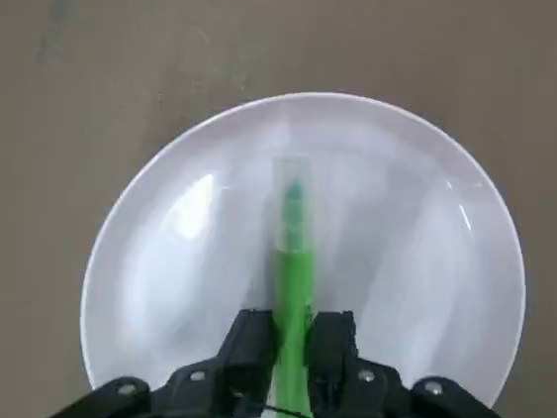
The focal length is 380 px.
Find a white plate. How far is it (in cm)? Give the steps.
Position in the image: (418, 251)
Opposite edges: (99, 235), (520, 254)
Size in pixels = √((520 − 99)² + (254 − 235)²) = 421 px
Actual size ≈ 17.2 cm
Distance = focal length × actual size ÷ size in pixels = 380 × 17.2 ÷ 421 = 15.5 cm
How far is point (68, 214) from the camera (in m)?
0.154
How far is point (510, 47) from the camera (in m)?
0.169
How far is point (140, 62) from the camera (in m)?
0.150
